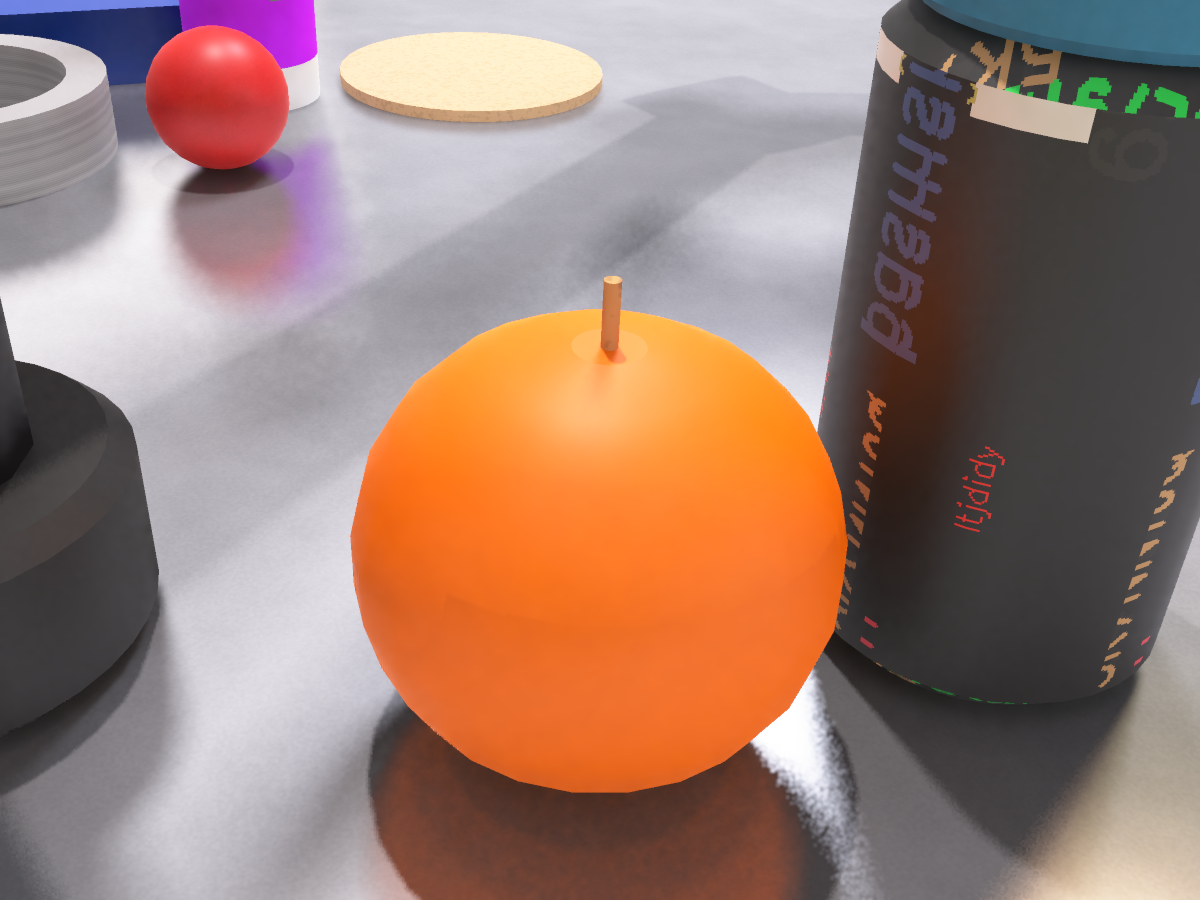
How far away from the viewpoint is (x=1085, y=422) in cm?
18.6

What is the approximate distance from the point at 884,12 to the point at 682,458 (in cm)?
50.6

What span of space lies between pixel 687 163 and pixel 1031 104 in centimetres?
27.5

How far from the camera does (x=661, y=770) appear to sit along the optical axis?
0.18 meters

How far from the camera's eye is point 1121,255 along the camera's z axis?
0.565 ft

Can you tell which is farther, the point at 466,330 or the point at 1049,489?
the point at 466,330

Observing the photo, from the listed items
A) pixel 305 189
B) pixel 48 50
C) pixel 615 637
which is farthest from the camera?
pixel 48 50

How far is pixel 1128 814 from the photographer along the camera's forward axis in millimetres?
204

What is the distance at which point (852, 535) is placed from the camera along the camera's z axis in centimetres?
21.7

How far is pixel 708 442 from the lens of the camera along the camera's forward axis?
0.17 m

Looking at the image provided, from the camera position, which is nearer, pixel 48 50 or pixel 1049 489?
pixel 1049 489

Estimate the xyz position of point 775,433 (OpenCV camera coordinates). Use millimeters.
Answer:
(24, -2, 178)

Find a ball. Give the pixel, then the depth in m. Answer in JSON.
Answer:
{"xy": [217, 97], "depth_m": 0.385}

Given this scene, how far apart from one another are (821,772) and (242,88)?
0.28 meters

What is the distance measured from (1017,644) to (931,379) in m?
0.05

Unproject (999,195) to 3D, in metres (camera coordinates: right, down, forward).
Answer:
(0.053, -0.034, 0.174)

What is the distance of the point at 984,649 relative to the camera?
210 mm

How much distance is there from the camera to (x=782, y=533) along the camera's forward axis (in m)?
0.17
